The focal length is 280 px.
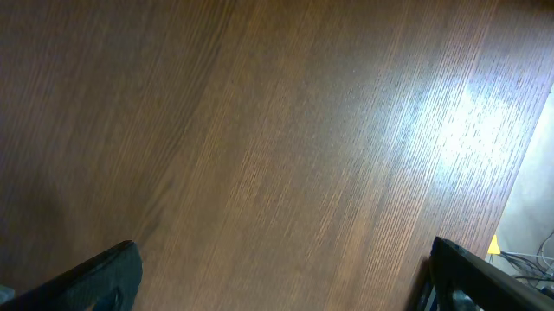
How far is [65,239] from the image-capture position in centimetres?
33.6

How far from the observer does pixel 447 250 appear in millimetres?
85

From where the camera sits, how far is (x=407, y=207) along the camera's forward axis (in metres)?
0.33

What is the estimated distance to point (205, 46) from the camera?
0.33 meters

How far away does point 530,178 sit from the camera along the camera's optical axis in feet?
3.97

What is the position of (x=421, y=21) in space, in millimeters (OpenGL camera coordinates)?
(174, 158, -329)

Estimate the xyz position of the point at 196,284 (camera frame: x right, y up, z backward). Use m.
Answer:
(-0.094, -0.156, -0.335)

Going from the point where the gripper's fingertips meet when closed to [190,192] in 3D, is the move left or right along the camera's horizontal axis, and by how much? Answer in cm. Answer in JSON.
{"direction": "left", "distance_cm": 10.0}

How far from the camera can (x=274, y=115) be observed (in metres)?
0.33

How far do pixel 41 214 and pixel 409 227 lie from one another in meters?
0.44

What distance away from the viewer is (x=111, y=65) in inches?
13.10

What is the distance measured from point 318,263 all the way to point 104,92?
1.072 feet

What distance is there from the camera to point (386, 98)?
0.33 m

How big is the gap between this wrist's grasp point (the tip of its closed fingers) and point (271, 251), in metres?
0.25

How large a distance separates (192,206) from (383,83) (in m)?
0.27

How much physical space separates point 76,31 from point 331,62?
0.31 meters

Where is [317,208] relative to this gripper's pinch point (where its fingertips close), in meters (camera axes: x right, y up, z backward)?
(0.051, -0.029, -0.237)

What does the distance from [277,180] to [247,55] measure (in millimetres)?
152

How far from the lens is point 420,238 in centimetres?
33.1

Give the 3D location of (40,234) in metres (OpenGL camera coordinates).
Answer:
(-0.284, -0.097, -0.337)

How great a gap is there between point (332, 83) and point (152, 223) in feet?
0.89

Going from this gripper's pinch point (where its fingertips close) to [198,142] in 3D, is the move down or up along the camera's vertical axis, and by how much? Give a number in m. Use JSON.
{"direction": "up", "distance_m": 0.049}
